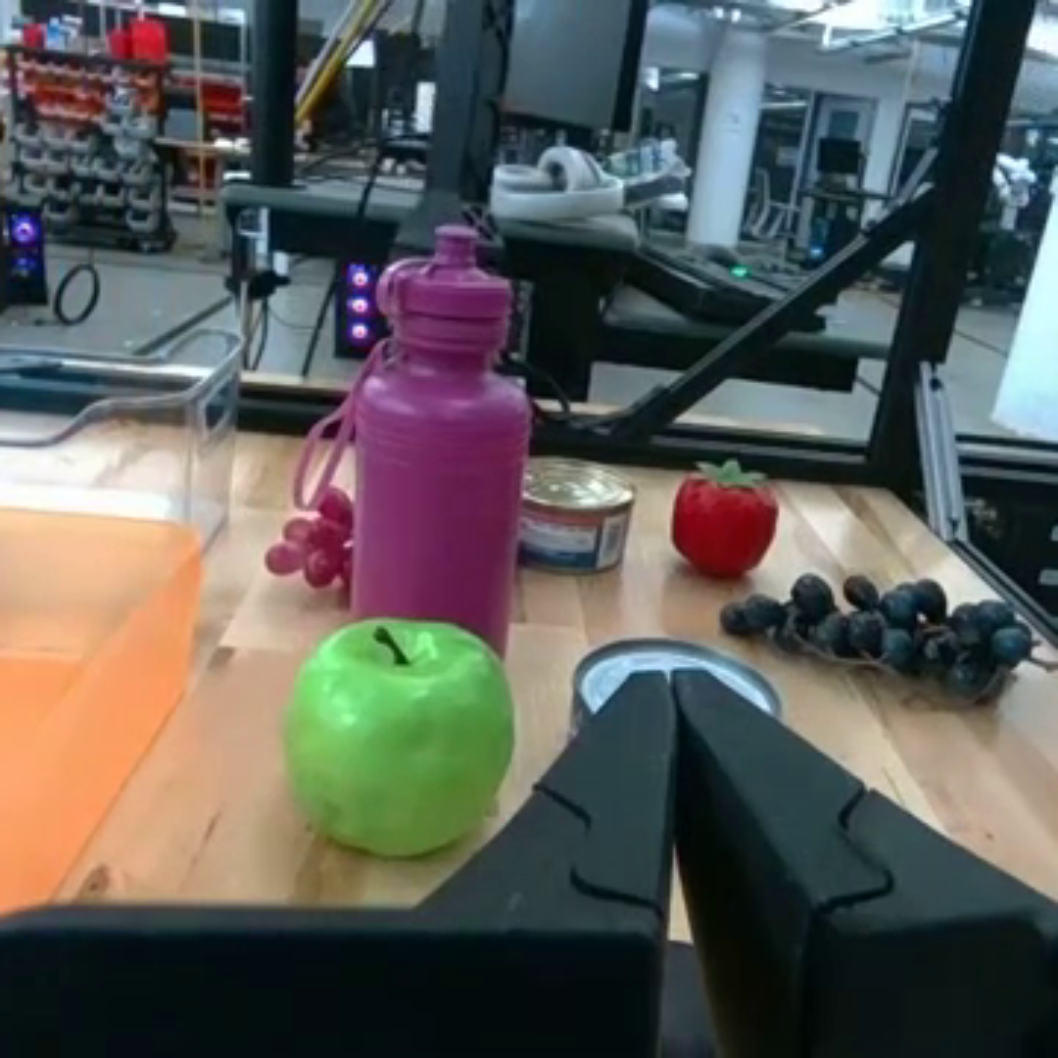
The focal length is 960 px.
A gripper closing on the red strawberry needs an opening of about sixty-one millimetres.
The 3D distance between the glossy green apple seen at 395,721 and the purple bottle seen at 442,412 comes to one hundred thirty-seven millimetres.
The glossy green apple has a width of seventy-five millimetres.
